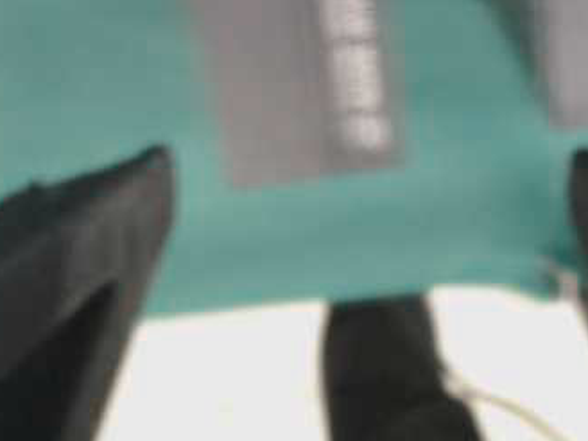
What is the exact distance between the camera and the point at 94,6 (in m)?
0.39

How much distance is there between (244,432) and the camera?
1434 mm

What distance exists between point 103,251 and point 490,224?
331mm

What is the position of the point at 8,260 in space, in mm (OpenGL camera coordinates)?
(-28, -4, -116)

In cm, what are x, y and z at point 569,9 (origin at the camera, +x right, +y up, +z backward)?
(7.7, 5.9, -31.2)

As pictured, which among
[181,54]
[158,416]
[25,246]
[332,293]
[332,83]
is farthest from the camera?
[158,416]

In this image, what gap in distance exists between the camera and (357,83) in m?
0.32

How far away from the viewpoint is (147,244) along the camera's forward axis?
0.16m

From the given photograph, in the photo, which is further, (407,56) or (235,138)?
(407,56)

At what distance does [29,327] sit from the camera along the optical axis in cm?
11.8

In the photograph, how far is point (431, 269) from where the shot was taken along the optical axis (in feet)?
1.52

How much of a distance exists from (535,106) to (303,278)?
11.5cm

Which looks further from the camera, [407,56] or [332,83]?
[407,56]

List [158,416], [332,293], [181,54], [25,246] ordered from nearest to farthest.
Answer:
[25,246] < [181,54] < [332,293] < [158,416]

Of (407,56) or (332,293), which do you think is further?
(332,293)

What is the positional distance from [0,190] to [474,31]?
182 millimetres

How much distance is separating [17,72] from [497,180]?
184mm

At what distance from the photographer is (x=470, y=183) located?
442 millimetres

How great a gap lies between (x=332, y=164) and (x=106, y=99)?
112 millimetres

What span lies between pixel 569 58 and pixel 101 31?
16.3cm

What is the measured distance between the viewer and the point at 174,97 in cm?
41.0

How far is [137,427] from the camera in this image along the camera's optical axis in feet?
4.68

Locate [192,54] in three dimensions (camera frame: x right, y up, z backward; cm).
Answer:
(-3.6, 5.8, -40.1)
